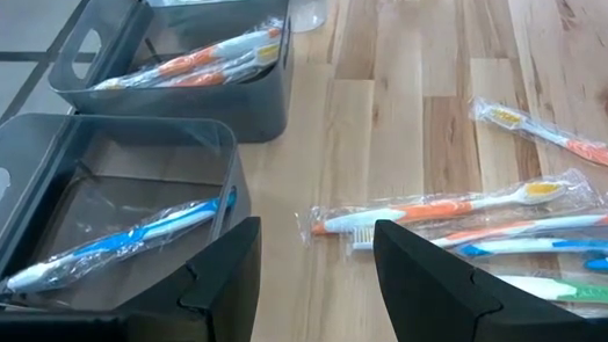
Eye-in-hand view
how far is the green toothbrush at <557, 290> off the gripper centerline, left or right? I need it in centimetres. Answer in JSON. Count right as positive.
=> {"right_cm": 16.1}
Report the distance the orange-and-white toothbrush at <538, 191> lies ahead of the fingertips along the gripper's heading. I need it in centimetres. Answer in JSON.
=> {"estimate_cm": 15.6}
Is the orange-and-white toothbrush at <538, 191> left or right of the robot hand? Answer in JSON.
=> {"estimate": "right"}
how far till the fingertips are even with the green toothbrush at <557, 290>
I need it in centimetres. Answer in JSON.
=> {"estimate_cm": 10.4}
